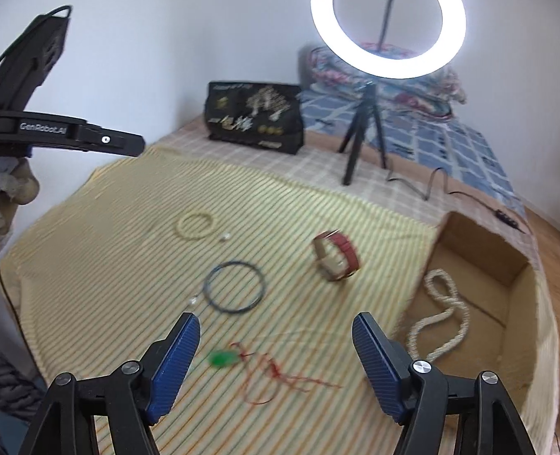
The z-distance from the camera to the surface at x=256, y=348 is 22.5 cm.
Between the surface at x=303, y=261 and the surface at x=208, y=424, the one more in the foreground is the surface at x=208, y=424.
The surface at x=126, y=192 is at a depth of 41.4 cm.
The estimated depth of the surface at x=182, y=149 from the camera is 54.8 cm.
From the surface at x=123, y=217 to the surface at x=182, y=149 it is 24.9 cm.
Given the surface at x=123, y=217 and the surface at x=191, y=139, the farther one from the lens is the surface at x=191, y=139.
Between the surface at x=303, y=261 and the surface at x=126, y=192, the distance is 35.0 cm.
